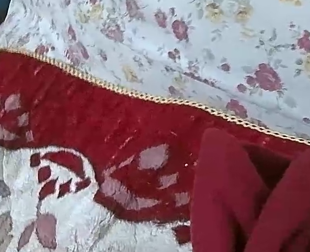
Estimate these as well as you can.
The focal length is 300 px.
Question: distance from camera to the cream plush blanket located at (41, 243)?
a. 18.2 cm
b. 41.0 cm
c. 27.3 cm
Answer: c.

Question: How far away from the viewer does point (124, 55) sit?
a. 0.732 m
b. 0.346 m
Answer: b.

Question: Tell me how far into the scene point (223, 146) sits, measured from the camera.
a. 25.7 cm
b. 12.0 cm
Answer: b.

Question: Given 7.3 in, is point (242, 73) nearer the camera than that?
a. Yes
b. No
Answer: b.

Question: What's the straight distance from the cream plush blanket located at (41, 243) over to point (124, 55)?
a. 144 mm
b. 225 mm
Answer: b.

